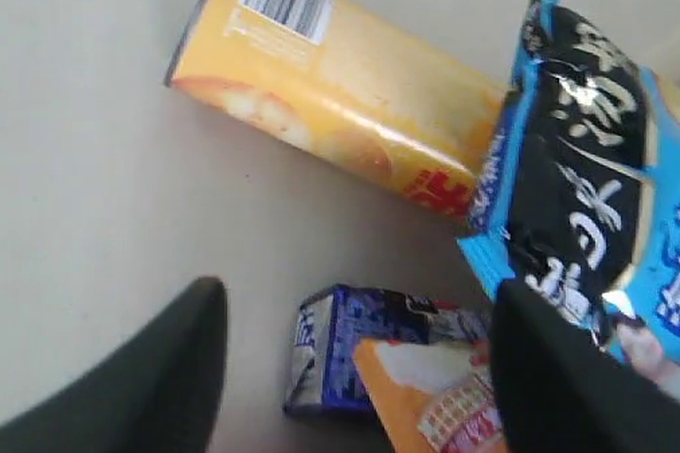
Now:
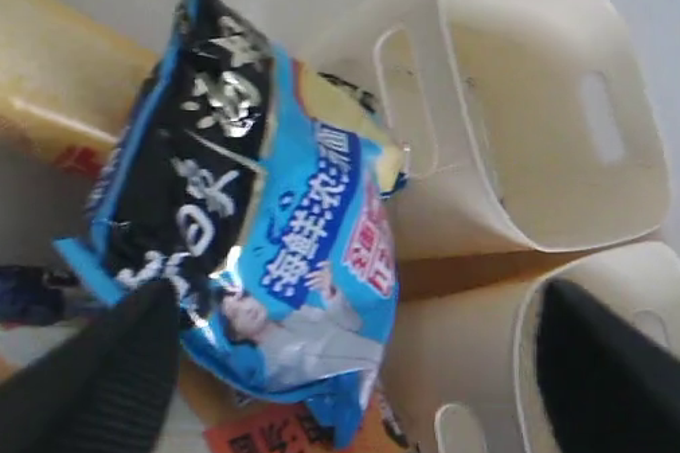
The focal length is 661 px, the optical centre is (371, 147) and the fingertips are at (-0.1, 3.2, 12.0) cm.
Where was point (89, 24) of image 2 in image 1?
[436, 53]
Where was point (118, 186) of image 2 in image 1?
[507, 190]
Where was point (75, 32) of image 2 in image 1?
[426, 58]
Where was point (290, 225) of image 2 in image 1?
out of view
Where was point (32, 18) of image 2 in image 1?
[392, 47]
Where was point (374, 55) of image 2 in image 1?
out of view
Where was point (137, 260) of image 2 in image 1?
[539, 267]
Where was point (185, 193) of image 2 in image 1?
[575, 199]
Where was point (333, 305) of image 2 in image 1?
out of view
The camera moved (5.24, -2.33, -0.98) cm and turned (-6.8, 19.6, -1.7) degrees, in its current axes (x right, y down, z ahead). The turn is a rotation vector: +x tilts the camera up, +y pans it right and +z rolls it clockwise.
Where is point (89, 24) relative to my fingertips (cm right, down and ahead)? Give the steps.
In image 1: (436, 53)
Lens distortion: small
With the camera's turn undone = (436, 53) rotated by (6.8, -19.6, 1.7) degrees = (209, -34)
Parallax in x = 209 − 89 = 120 px
Pixels from centre = 209 − 371 = -162 px
Depth = (focal length × move right − pixels from centre × move ahead) ÷ parallax = (661 × 5.24 − (-162) × (-0.98)) ÷ 120 = (3463.64 − 158.76) ÷ 120 = 3304.88 ÷ 120 = 27.5 cm
Right of the camera ≈ -11.6 cm
Down from the camera ≈ -5.0 cm
Offset = (right, down, depth) − fingertips = (-11.6, -5.0, 27.5) − (-0.1, 3.2, 12.0) = (-11.5, -8.2, 15.5) cm
Would the fingertips close on that exact spot? no
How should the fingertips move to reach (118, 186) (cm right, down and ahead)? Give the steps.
In image 1: (507, 190)
Lens distortion: small
With the camera's turn undone = (507, 190) rotated by (6.8, -19.6, 1.7) degrees = (278, 111)
Parallax in x = 278 − 118 = 160 px
Pixels from centre = 278 − 371 = -93 px
Depth = (focal length × move right − pixels from centre × move ahead) ÷ parallax = (661 × 5.24 − (-93) × (-0.98)) ÷ 160 = (3463.64 − 91.14) ÷ 160 = 3372.5 ÷ 160 = 21.1 cm
Right of the camera = (x − centre x) × depth ÷ focal length = (118 − 371) × 21.1 ÷ 661 = -8.1 cm
Down from the camera = (y − centre y) × depth ÷ focal length = (186 − 147) × 21.1 ÷ 661 = 1.2 cm
Offset = (right, down, depth) − fingertips = (-8.1, 1.2, 21.1) − (-0.1, 3.2, 12.0) = (-8.0, -2.0, 9.1) cm
Would the fingertips close on that exact spot? no
